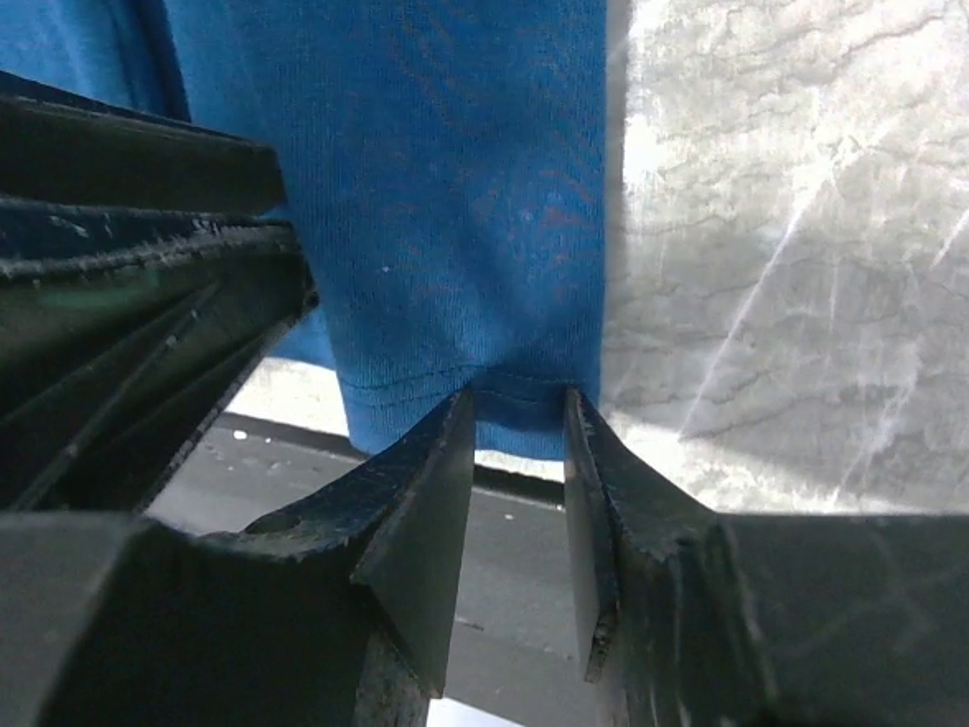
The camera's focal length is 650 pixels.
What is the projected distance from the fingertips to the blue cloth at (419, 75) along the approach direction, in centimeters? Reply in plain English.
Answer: Projected onto the approach axis, the distance from the fingertips to the blue cloth at (419, 75) comes to 3.8 cm.
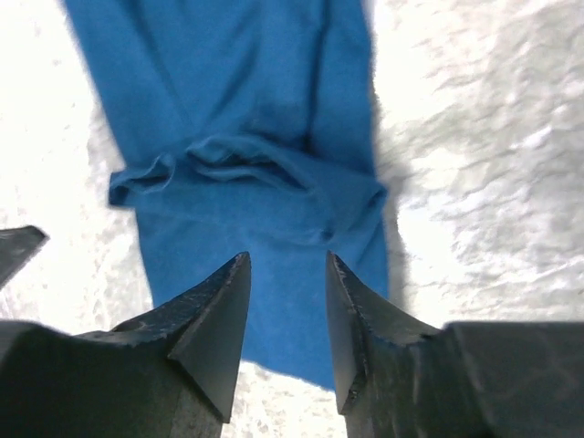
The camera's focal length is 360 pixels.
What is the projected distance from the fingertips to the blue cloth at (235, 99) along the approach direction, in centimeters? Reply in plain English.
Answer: Projected onto the approach axis, the distance from the fingertips to the blue cloth at (235, 99) comes to 11.4 cm.
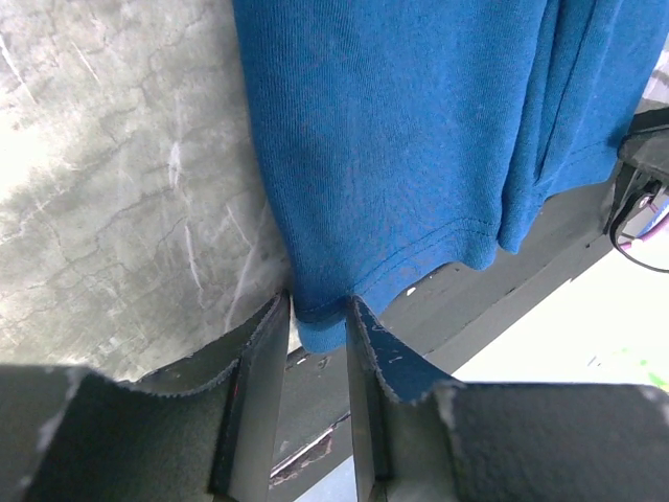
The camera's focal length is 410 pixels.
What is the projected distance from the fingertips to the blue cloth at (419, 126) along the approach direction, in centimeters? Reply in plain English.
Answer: Projected onto the approach axis, the distance from the fingertips to the blue cloth at (419, 126) comes to 3.8 cm.
